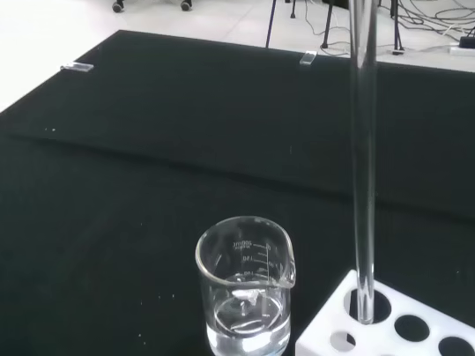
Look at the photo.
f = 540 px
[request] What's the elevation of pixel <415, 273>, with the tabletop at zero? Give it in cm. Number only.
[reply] 0.0
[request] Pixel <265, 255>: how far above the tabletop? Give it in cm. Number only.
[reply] 6.1
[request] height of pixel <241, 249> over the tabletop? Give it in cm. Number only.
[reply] 6.6
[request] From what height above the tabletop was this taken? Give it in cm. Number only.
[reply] 37.0
